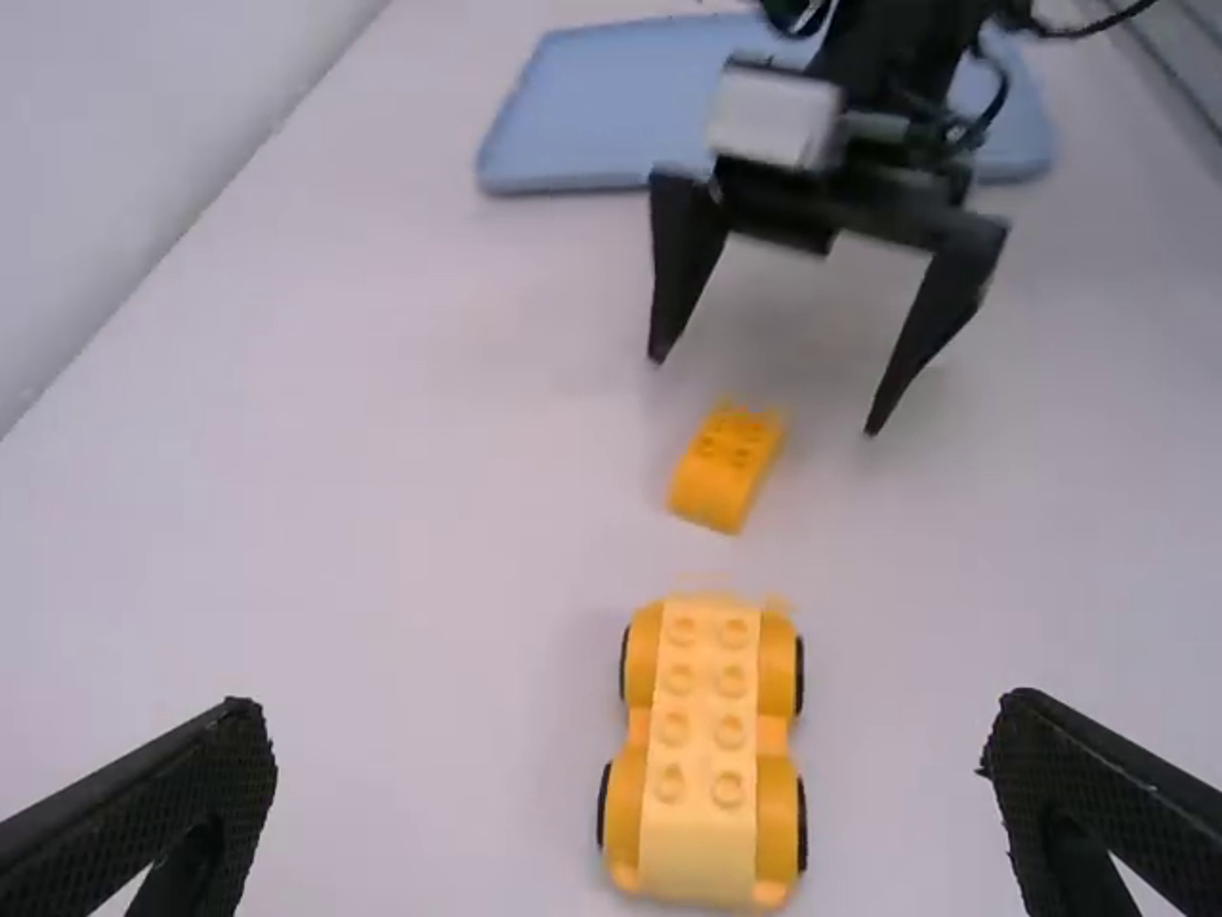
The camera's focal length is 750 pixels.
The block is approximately 3.4 cm in width.
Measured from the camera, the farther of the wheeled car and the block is the block.
